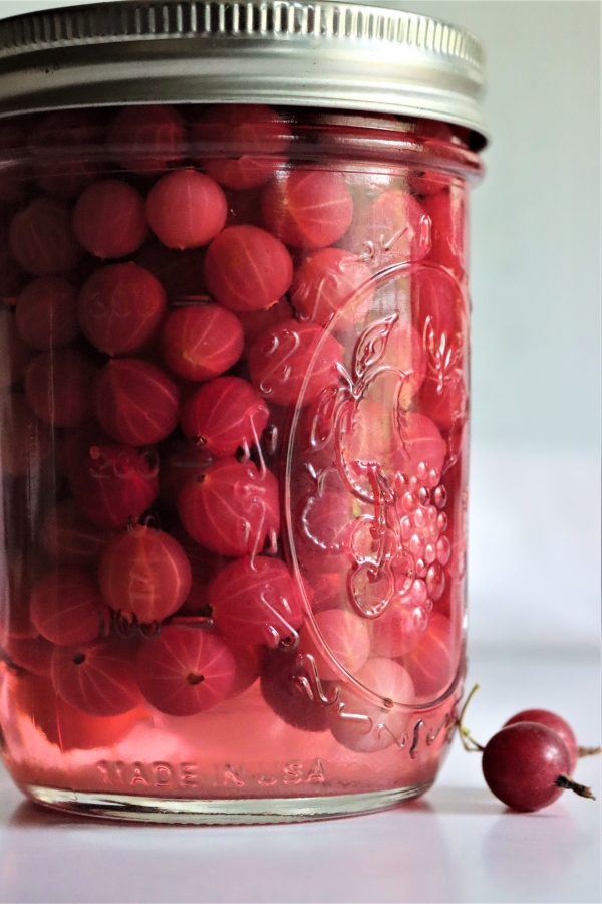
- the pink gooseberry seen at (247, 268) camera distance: 26cm
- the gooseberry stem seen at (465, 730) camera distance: 31cm
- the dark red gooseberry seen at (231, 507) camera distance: 27cm
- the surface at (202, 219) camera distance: 26cm
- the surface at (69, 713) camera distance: 28cm
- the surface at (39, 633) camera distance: 28cm
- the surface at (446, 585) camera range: 29cm
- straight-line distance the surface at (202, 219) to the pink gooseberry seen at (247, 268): 1cm
